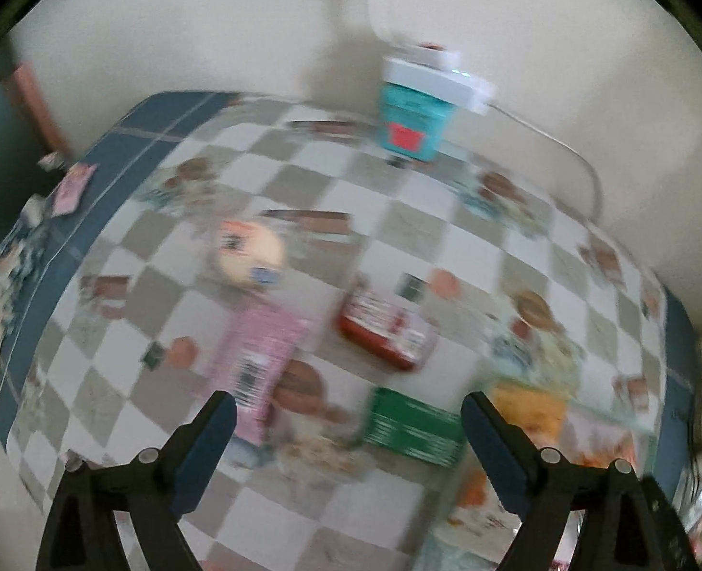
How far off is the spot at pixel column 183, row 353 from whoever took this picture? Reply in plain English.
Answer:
The photo places the spot at pixel column 183, row 353 at a depth of 22.3 cm.
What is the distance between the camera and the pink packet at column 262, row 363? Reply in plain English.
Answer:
The camera is separated from the pink packet at column 262, row 363 by 19.2 cm.
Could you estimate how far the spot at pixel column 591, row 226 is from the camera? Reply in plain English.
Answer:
The range from the camera to the spot at pixel column 591, row 226 is 32.6 cm.
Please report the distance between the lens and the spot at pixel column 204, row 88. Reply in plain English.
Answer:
In this image, the depth of the spot at pixel column 204, row 88 is roughly 42.6 cm.
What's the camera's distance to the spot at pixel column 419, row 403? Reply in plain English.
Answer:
The photo places the spot at pixel column 419, row 403 at a depth of 19.7 cm.
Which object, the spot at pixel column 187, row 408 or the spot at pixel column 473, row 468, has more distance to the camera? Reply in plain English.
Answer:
Comparing the spot at pixel column 187, row 408 with the spot at pixel column 473, row 468, the object at greater depth is the spot at pixel column 187, row 408.
